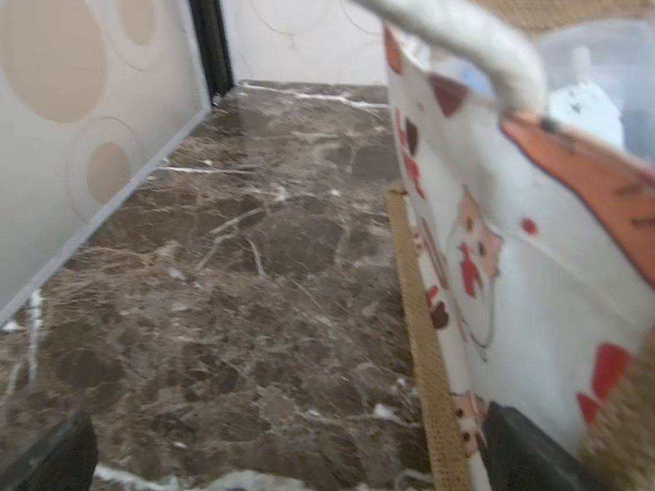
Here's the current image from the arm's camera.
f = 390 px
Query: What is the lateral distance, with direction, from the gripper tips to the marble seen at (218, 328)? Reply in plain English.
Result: The lateral offset of the marble seen at (218, 328) from the gripper fingertips is 4.0cm left.
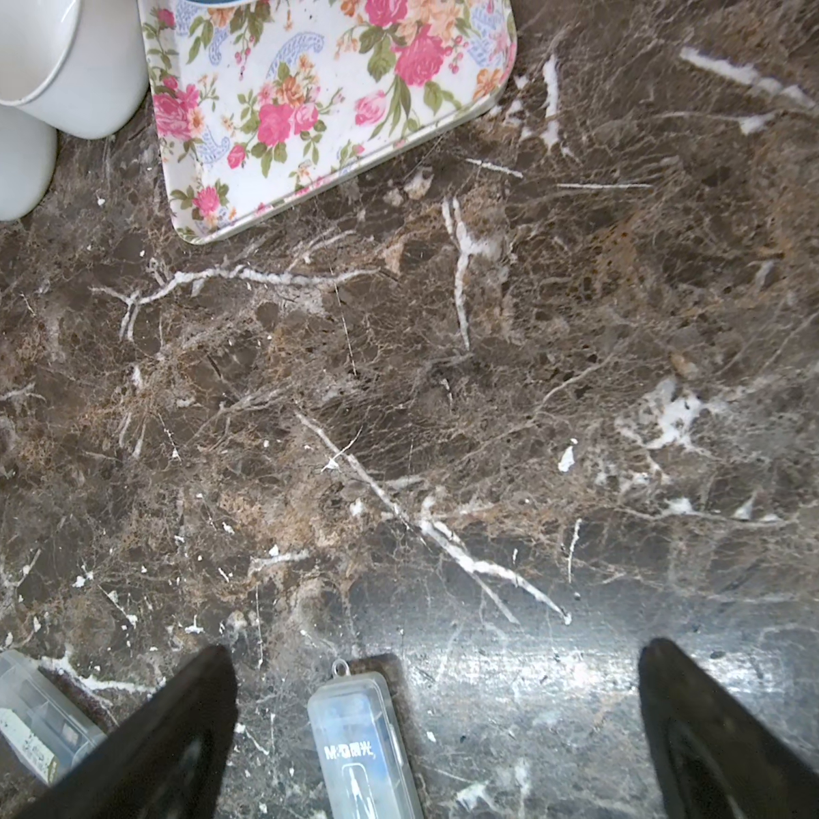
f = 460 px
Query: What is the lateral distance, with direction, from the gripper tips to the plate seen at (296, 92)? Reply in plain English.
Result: The lateral offset of the plate seen at (296, 92) from the gripper fingertips is 8.1cm left.
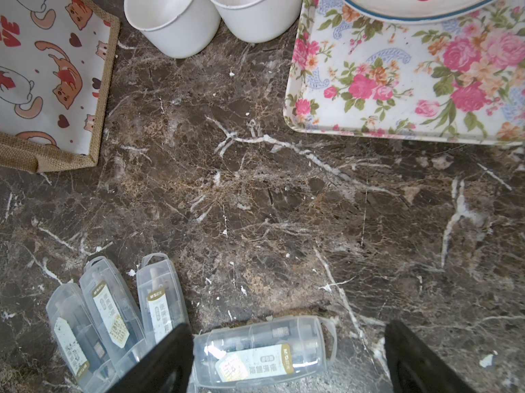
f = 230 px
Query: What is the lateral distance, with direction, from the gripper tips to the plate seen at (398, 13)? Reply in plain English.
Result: The lateral offset of the plate seen at (398, 13) from the gripper fingertips is 9.7cm right.
